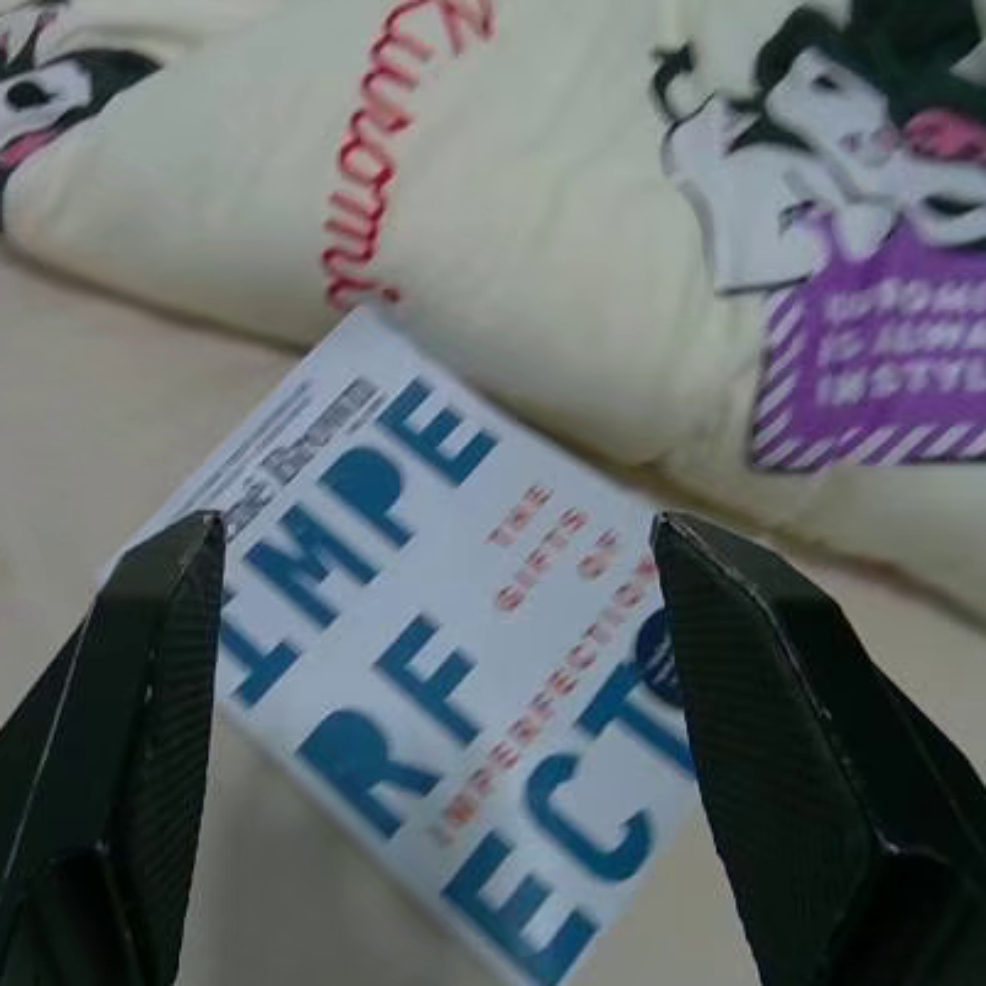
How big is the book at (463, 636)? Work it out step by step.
Actual size ~ 19.6 cm
Edges: (238, 429), (674, 831)
Apparent size = sqrt((674 - 238)**2 + (831 - 429)**2) = 593 px
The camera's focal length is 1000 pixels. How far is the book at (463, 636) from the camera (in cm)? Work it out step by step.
Depth = focal length * actual size / apparent size = 1000 * 19.6 / 593 = 33.1 cm
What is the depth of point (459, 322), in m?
0.359
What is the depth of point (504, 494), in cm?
35.5
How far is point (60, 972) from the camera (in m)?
0.068
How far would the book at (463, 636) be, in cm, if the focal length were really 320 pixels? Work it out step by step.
Depth = focal length * actual size / apparent size = 320 * 19.6 / 593 = 10.6 cm
